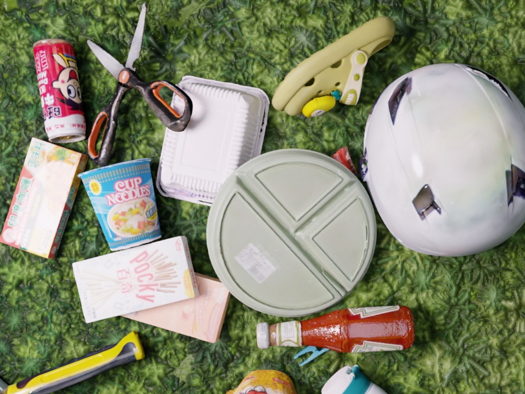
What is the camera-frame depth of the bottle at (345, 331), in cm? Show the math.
Edge pixels: (256, 335), (414, 326)
Real size parallel to the image plane: about 20.9 cm
Apparent size = sqrt((414 - 256)^2 + (335 - 326)^2) = 158 px
Focal length: about 590 px
Depth = focal length * real size / apparent size = 590 * 20.9 / 158 = 78.0 cm
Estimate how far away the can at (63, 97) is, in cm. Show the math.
Edge pixels: (52, 38), (69, 142)
Real size parallel to the image plane: about 14.6 cm
Apparent size = sqrt((69 - 52)^2 + (142 - 38)^2) = 105 px
Depth = focal length * real size / apparent size = 590 * 14.6 / 105 = 82.0 cm
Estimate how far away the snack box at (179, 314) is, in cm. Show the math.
Edge pixels: (123, 314), (215, 342)
Real size parallel to the image plane: about 13.4 cm
Apparent size = sqrt((215 - 123)^2 + (342 - 314)^2) = 96 px
Depth = focal length * real size / apparent size = 590 * 13.4 / 96 = 82.4 cm
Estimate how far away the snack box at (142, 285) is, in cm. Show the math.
Edge pixels: (78, 293), (192, 265)
Real size parallel to the image plane: about 15.9 cm
Apparent size = sqrt((192 - 78)^2 + (293 - 265)^2) = 117 px
Depth = focal length * real size / apparent size = 590 * 15.9 / 117 = 80.2 cm
